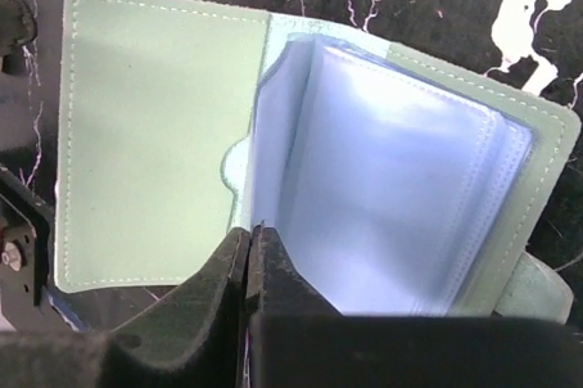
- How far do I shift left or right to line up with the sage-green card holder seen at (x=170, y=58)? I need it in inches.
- left by 1 inch
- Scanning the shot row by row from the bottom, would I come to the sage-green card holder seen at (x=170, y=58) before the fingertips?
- no
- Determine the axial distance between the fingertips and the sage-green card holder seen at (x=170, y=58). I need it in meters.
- ~0.05 meters
